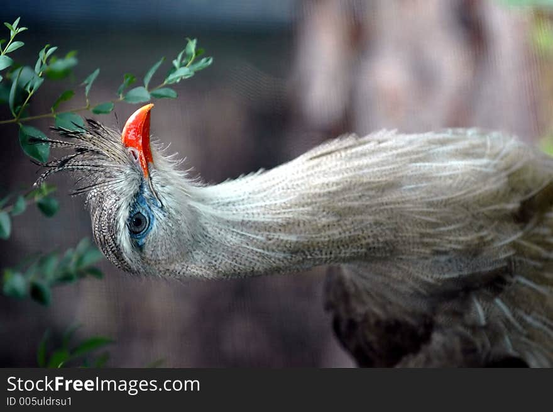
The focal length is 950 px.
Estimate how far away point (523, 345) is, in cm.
69.8
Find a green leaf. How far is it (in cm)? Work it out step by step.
Position in the image: (14, 91)
Edges: (13, 116), (17, 68)
Size in pixels = √((17 − 13)² + (116 − 68)²) = 48 px
Physical size ≈ 2.5 cm
Depth = focal length × physical size / size in pixels = 950 × 2.5 / 48 = 49.5 cm
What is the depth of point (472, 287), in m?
0.662
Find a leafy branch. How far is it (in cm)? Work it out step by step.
Position in the image: (72, 351)
Edges: (36, 352), (112, 342)
Size in pixels = √((112 − 36)² + (352 − 342)²) = 77 px
Physical size ≈ 4.7 cm
Depth = focal length × physical size / size in pixels = 950 × 4.7 / 77 = 58.0 cm
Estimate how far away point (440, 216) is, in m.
0.625
